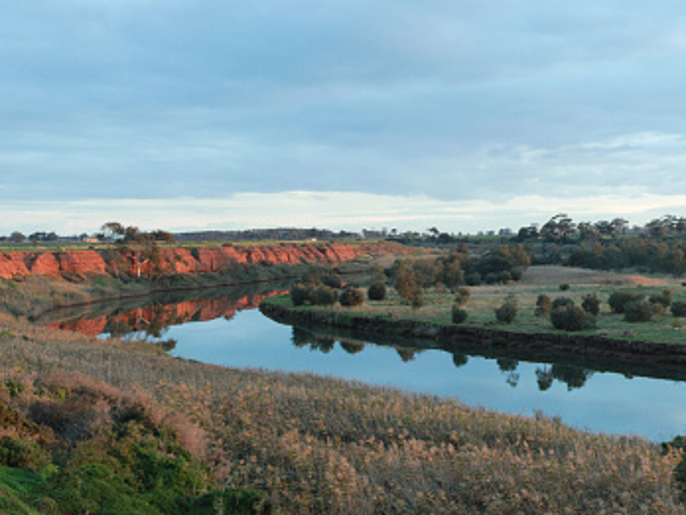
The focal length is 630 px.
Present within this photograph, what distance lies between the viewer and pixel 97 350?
28038 millimetres

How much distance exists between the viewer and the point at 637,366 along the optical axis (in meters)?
30.6

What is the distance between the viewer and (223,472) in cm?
1166

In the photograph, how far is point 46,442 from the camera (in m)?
11.4

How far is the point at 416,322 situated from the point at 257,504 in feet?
110

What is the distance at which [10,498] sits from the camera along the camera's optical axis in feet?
25.5

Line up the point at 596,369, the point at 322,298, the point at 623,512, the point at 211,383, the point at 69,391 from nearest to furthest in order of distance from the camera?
the point at 623,512 < the point at 69,391 < the point at 211,383 < the point at 596,369 < the point at 322,298

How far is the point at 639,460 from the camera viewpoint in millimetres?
11787

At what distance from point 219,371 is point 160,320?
3020cm

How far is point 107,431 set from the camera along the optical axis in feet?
37.3

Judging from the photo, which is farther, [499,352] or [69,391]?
[499,352]

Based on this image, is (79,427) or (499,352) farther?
(499,352)

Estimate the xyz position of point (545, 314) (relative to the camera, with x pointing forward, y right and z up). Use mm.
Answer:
(40687, 13058, -3695)

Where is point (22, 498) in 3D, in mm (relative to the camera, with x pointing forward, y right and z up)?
(8333, -4181, -3140)

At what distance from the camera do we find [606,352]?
3222 cm

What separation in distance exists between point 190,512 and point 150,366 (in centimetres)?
1647

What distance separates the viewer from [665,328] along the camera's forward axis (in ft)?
113

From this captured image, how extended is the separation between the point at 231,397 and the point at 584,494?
32.1ft

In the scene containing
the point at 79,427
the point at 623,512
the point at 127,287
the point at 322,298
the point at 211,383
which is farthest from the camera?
the point at 127,287

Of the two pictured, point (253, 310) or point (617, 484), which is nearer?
point (617, 484)

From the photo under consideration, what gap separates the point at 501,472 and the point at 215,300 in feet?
202

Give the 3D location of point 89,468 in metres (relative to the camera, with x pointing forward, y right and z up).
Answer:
(9.41, -3.74, -3.11)

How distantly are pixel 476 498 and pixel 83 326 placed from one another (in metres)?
44.9
